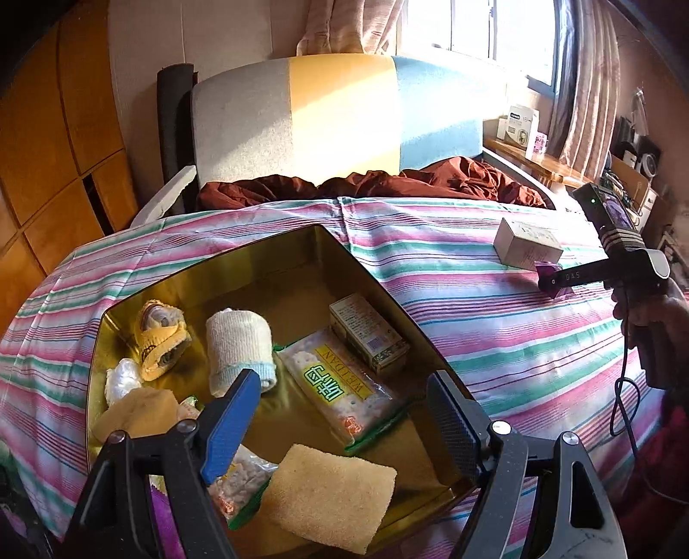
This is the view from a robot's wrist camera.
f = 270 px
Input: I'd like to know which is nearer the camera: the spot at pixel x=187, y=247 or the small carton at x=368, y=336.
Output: small carton at x=368, y=336
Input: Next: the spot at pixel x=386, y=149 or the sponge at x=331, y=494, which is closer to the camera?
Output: sponge at x=331, y=494
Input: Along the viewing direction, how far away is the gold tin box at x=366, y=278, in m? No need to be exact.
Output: 0.22
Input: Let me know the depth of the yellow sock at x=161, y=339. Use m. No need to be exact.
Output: 0.20
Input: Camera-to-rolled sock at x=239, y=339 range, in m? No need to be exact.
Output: 0.19
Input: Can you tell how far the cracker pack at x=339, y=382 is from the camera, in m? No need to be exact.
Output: 0.18
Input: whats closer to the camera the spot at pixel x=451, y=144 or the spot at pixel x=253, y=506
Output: spot at pixel x=253, y=506
